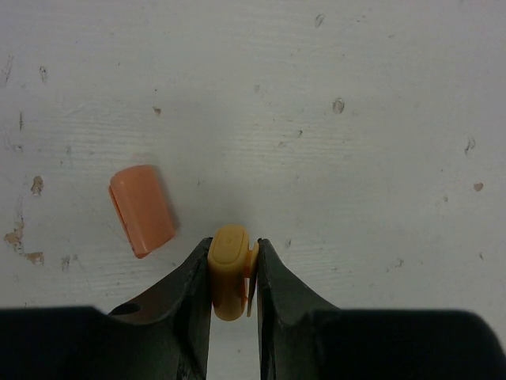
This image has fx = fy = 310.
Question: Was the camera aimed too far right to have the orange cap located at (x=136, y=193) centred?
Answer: Yes.

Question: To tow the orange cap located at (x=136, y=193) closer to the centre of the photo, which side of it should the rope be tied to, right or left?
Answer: Right.

